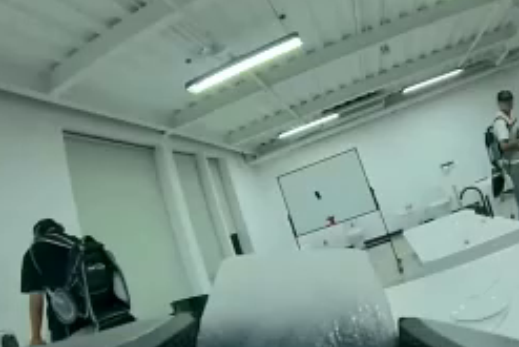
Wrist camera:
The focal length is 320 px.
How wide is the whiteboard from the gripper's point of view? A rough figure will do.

Approx. 1.2 metres.

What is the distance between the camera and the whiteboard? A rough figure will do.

Approx. 4.3 metres.

